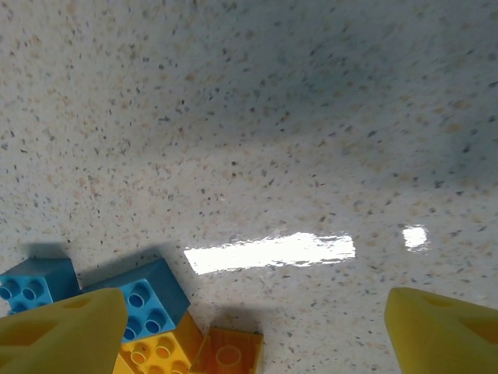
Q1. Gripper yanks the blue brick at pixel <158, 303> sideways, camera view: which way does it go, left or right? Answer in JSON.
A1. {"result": "right"}

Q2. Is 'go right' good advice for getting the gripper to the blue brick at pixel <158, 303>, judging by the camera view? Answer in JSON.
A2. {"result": "no"}

